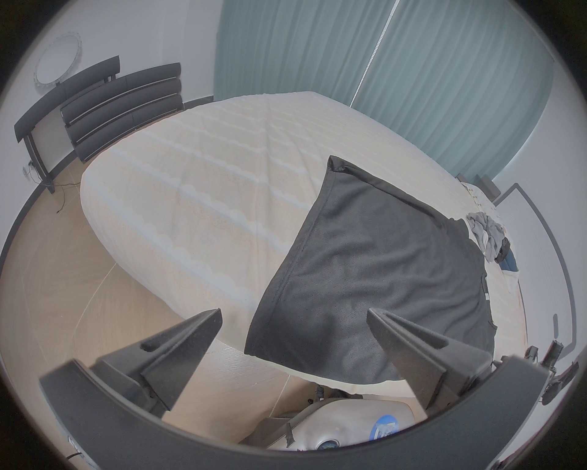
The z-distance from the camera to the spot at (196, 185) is 20 centimeters.
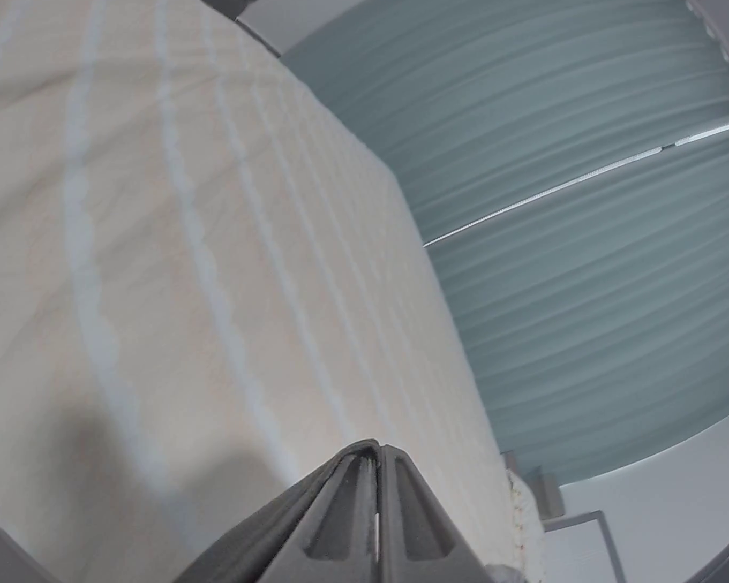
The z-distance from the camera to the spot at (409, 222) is 102 centimeters.
